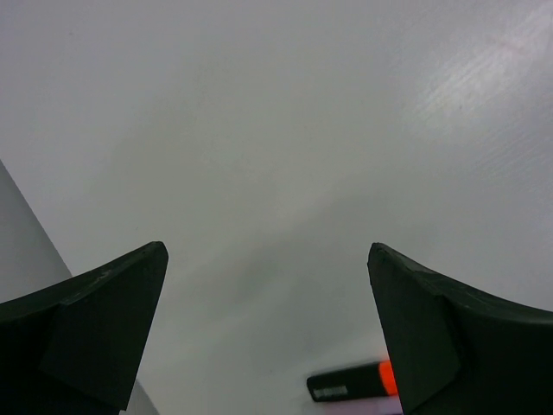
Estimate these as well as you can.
Taking depth into account, what's the distance between the spot at [409, 227] and the spot at [470, 149], in cm?
Answer: A string stretched from the spot at [409, 227] to the spot at [470, 149] would measure 7.3 centimetres.
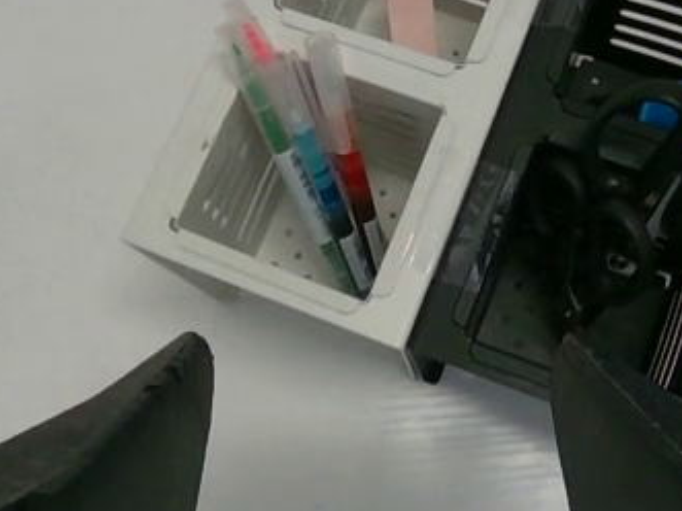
Taking depth into account, what's the distance between the spot at [617, 421] and the spot at [612, 400], in cm?
Answer: A string stretched from the spot at [617, 421] to the spot at [612, 400] would measure 0.4 centimetres.
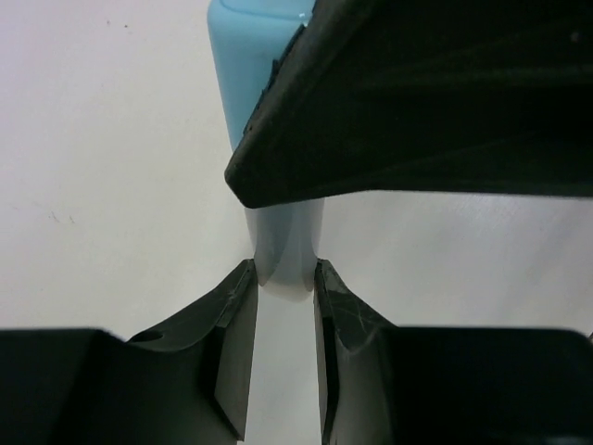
Taking depth into account, what's the distance between the spot at [191, 332] and the spot at [220, 347], in cm?
Answer: A string stretched from the spot at [191, 332] to the spot at [220, 347] would measure 0.7 centimetres.
